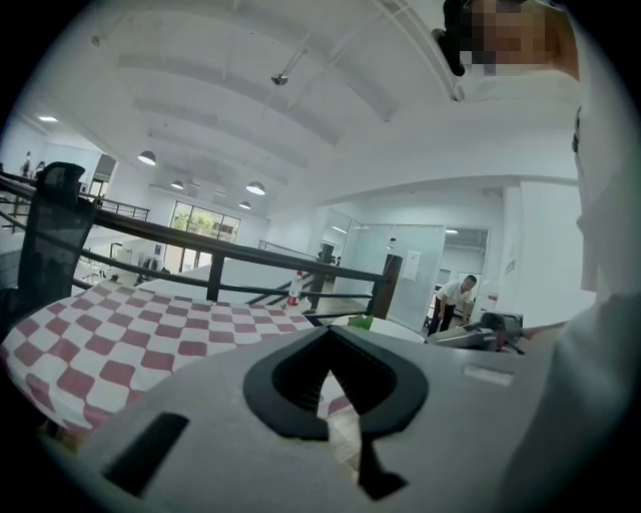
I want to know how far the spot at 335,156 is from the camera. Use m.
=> 3.167
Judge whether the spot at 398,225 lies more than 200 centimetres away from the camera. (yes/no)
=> Yes
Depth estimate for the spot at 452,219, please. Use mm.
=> 2883
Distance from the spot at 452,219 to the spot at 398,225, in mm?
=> 1427
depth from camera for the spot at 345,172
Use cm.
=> 275.3
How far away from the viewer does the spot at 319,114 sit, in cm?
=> 254.4
